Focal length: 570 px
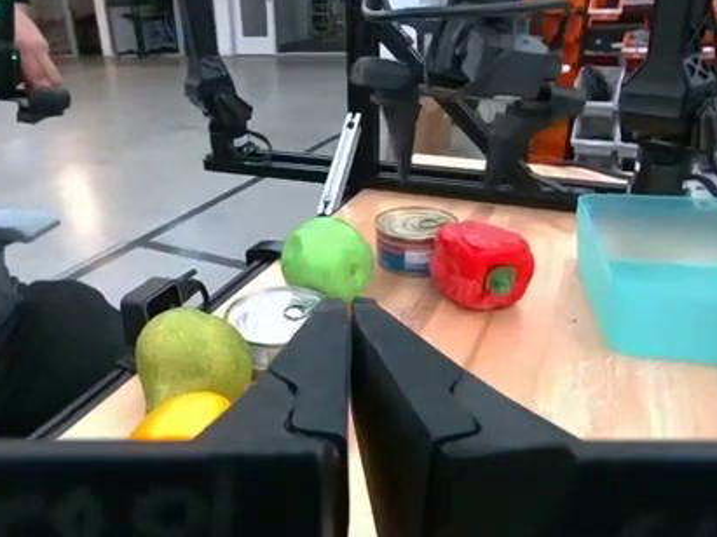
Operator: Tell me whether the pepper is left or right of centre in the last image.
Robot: Right.
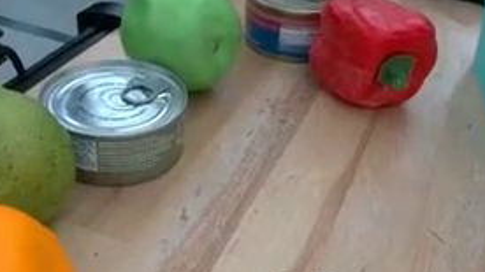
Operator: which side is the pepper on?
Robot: Right.
